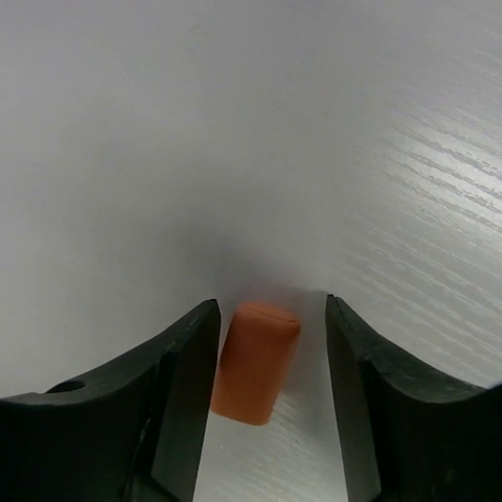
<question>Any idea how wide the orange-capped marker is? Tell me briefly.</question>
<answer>23 millimeters, roughly.</answer>
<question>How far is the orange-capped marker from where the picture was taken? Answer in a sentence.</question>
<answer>That's 137 millimeters.</answer>
